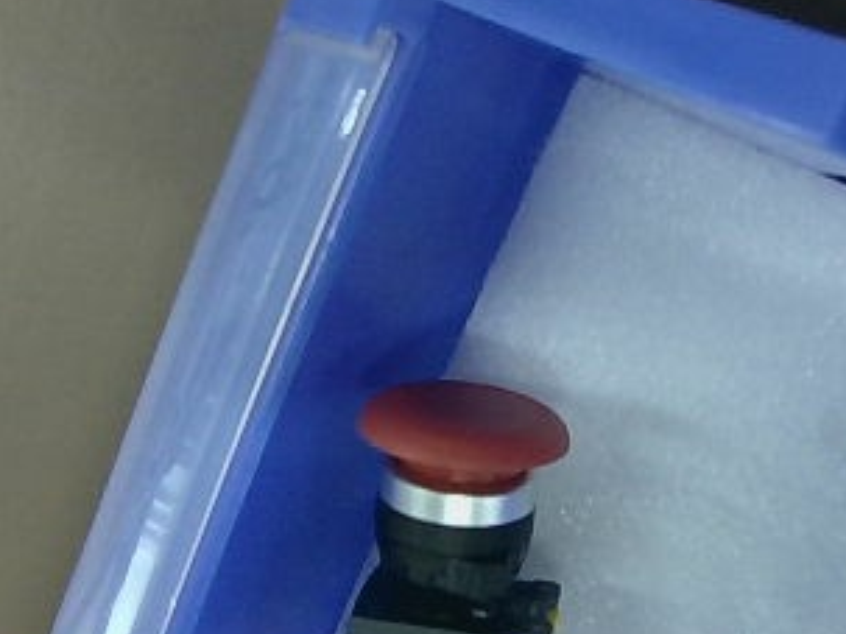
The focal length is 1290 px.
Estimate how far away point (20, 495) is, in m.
0.304
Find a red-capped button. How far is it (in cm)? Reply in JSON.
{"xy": [450, 437], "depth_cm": 22.8}
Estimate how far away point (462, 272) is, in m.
0.256
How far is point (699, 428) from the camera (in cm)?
26.1
